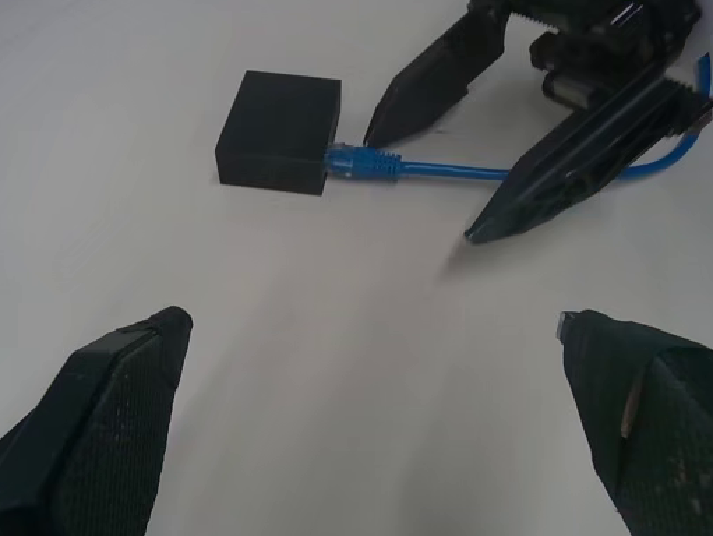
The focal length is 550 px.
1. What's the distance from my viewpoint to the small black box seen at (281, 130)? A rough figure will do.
It's roughly 22 cm from the lens.
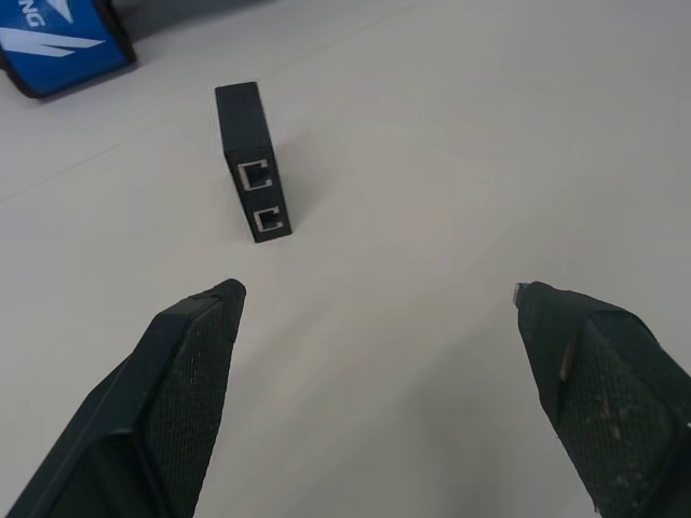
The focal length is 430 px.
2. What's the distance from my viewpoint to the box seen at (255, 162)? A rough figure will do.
It's roughly 17 cm from the lens.
